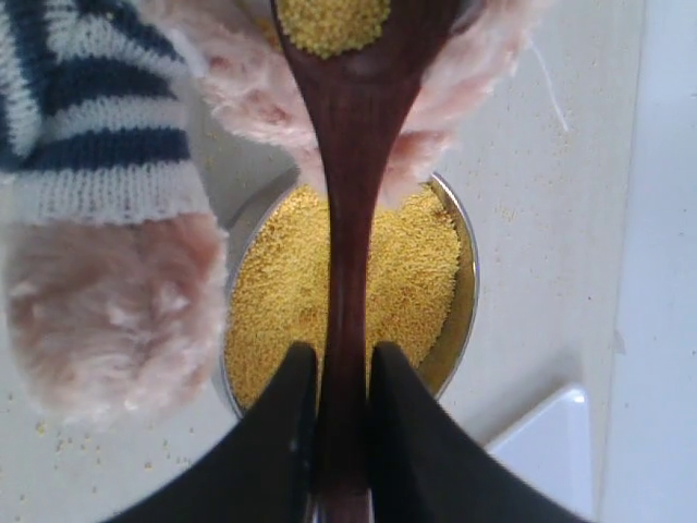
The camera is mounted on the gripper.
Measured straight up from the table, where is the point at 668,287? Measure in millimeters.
39

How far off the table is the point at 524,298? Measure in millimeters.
0

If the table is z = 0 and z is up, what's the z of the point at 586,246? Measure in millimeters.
0

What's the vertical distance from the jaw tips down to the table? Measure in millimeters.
150

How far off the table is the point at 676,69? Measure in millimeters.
28

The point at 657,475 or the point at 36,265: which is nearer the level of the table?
point at 657,475

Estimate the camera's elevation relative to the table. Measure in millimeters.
240

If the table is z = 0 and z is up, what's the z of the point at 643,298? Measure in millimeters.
20

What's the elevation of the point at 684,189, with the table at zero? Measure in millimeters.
43

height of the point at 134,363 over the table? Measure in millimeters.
136

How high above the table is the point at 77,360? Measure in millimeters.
132

